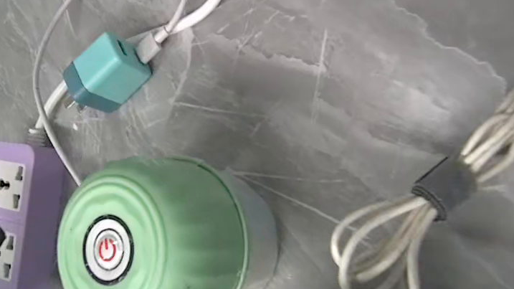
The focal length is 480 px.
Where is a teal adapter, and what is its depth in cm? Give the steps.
Location: (107, 74)
Opposite edges: (76, 102), (134, 49)
Span in pixels = sqrt((134 - 76)^2 + (102 - 49)^2) = 79 px
True span ≈ 5.2 cm
Depth = focal length * true span / span in pixels = 480 * 5.2 / 79 = 31.6 cm
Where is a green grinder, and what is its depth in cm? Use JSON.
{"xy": [169, 232], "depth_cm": 20.7}
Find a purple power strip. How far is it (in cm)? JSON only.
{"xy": [26, 187], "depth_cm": 36.4}
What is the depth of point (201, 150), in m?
0.328
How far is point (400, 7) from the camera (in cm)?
27.2
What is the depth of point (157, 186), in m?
0.214
